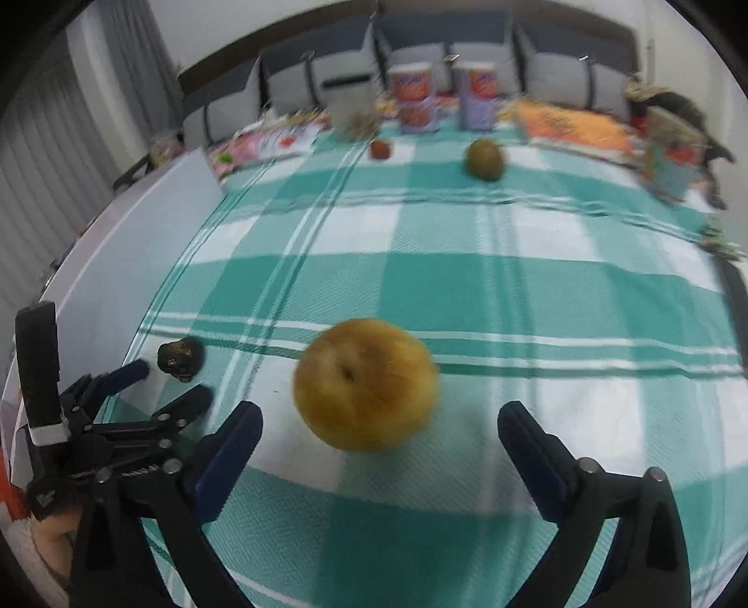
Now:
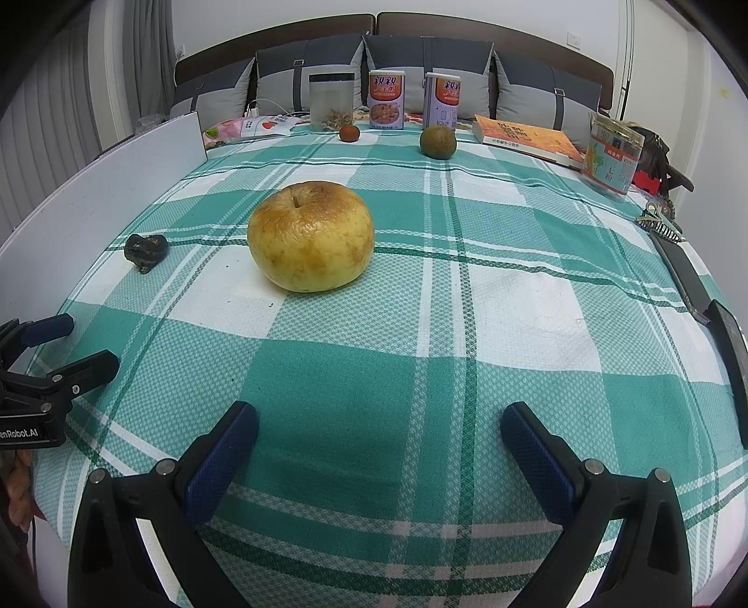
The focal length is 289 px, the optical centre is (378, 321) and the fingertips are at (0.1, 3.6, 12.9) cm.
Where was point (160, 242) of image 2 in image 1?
[194, 350]
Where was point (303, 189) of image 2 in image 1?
[349, 349]
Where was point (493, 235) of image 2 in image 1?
[565, 322]
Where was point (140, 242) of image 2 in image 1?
[174, 357]
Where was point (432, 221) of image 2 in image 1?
[497, 310]
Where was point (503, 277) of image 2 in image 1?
[575, 393]
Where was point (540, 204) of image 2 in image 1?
[609, 250]
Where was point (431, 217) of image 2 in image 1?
[496, 301]
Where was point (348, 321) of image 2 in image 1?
[418, 480]
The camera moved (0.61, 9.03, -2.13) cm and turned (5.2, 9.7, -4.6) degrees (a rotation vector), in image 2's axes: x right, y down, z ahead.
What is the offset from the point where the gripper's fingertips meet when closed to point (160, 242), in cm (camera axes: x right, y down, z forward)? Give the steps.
Match in image 1: (194, 350)
Lens distortion: too large to triangulate
Depth by eye ≈ 17.8 cm
Right of the camera ≈ -17.7 cm
Down from the camera ≈ -6.4 cm
Offset = (right, down, depth) - fingertips = (-17.7, -6.4, 17.8) - (0.1, 3.6, 12.9) = (-17.8, -10.0, 4.9) cm
Between the fingers? no
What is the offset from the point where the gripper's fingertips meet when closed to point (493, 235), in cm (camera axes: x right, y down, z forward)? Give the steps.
Match in image 1: (565, 322)
Lens distortion: too large to triangulate
Depth by eye ≈ 20.0 cm
Right of the camera ≈ 8.7 cm
Down from the camera ≈ -6.5 cm
Offset = (right, down, depth) - fingertips = (8.7, -6.5, 20.0) - (0.1, 3.6, 12.9) = (8.6, -10.1, 7.1) cm
Between the fingers? no
